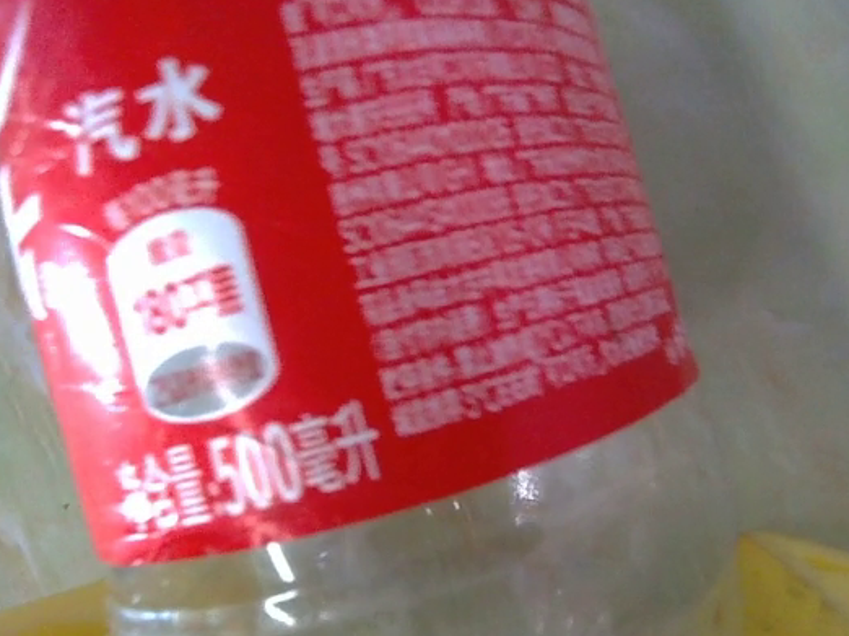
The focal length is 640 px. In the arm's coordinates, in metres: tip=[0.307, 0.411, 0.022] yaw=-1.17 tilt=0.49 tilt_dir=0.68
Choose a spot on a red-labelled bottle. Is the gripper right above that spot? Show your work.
Red-labelled bottle: at (329, 223)
Spot straight below the gripper: (496, 552)
Offset right in the image ≈ -0.002 m
Offset up in the image ≈ 0.041 m
Image right, in the arm's axes = (cos(yaw), sin(yaw)) = (cos(-1.17), sin(-1.17)) = (0.390, -0.921)
Image up, in the arm's axes = (-sin(yaw), cos(yaw)) = (0.921, 0.390)
Move = offset right × image right + offset up × image up = -0.002 × (0.390, -0.921) + 0.041 × (0.921, 0.390) = (0.037, 0.018) m
New position = tip + move = (0.307, 0.411) + (0.037, 0.018) = (0.344, 0.429) m
Length of the move = √(0.037² + 0.018²) = 0.041 m
Lined up (within 0.02 m)? 0.041 ≥ 0.02, so no
